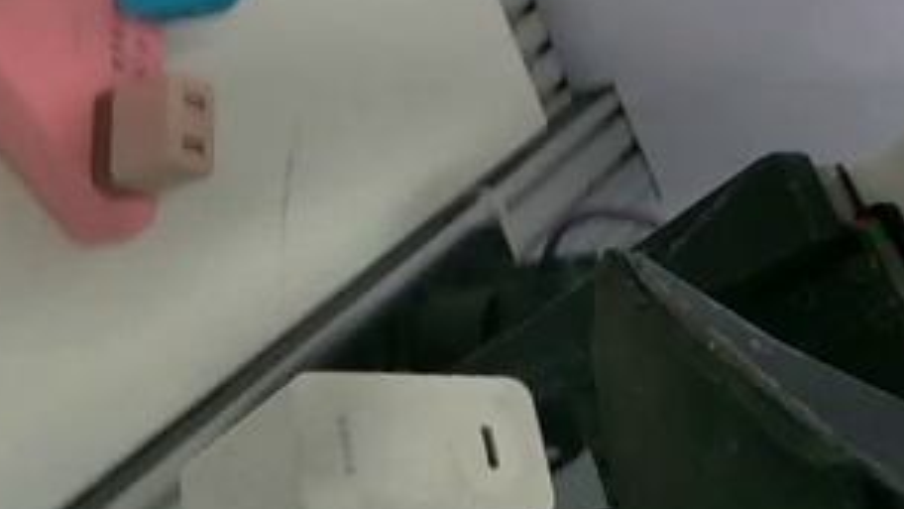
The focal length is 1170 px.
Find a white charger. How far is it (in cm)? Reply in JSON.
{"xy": [355, 474], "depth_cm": 20.6}
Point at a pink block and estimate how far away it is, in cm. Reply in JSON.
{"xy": [25, 63], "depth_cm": 44.3}
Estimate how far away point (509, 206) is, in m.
0.714
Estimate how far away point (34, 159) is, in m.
0.462
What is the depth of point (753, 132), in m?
0.774
